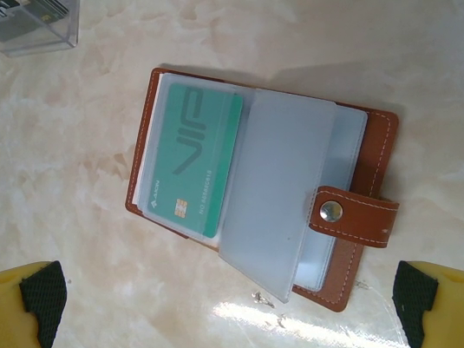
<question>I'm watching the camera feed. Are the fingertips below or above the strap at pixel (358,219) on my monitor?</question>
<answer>below</answer>
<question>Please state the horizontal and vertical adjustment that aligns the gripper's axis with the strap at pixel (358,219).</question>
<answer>2.2 inches right, then 0.8 inches down</answer>
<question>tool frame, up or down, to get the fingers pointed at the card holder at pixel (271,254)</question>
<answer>down</answer>
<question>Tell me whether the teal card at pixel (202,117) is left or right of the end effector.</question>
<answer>left</answer>
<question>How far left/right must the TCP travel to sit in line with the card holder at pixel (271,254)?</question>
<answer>0.9 inches right</answer>
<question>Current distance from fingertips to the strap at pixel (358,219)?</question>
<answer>3.2 inches</answer>
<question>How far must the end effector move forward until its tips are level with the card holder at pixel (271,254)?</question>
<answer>2.6 inches</answer>
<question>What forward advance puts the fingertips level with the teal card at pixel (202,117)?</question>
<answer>4.9 inches</answer>
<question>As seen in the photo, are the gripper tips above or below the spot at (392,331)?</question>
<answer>above</answer>
